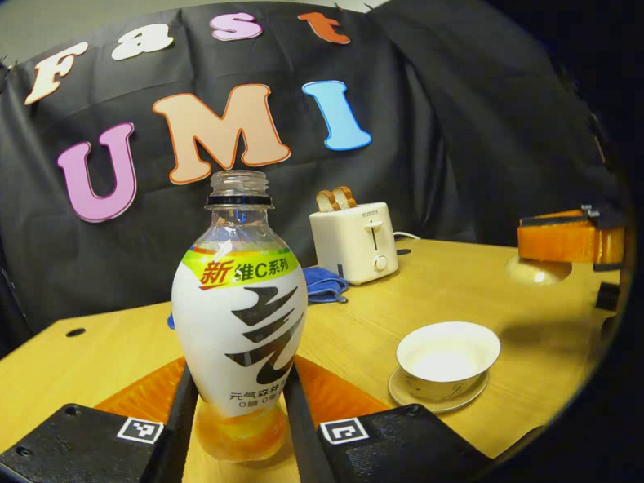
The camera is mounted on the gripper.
> Can you estimate how far the spot at pixel (x=359, y=148) is from the spot at pixel (x=44, y=324)?
A: 47 inches B: 23 inches
A
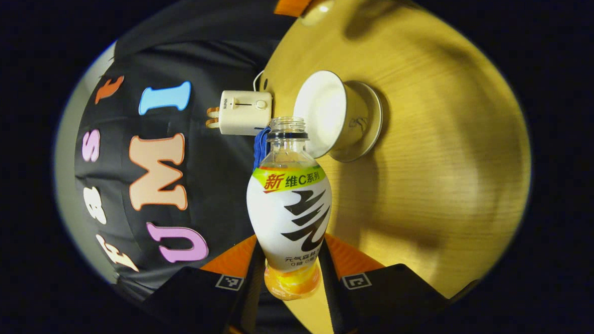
> Can you estimate how far the bottle at (x=289, y=212) is from the spot at pixel (x=236, y=159)?
A: 50 inches B: 26 inches C: 7 inches D: 13 inches
B
